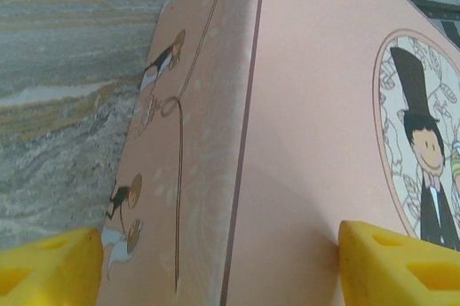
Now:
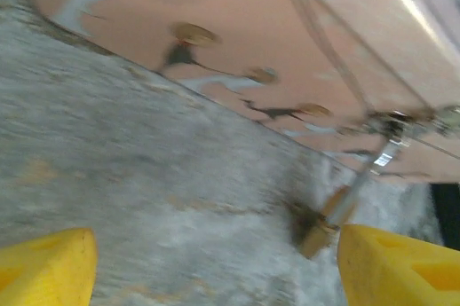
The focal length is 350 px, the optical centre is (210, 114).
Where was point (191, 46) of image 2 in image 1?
out of view
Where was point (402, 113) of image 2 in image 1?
out of view
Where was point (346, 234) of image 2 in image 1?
on the gripper
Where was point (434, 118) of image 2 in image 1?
out of view
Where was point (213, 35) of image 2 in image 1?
out of view
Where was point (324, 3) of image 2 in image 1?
out of view
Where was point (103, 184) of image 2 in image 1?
out of view
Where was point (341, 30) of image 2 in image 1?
out of view
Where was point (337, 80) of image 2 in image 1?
out of view
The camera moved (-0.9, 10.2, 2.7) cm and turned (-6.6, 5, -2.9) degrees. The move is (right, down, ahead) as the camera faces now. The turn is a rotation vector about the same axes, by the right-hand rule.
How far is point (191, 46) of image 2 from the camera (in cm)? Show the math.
Same point in image 1: out of view, so can't triangulate
Estimated depth ≈ 10.4 cm
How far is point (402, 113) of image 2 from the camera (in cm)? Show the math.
Same point in image 1: out of view, so can't triangulate
Estimated depth ≈ 11.9 cm
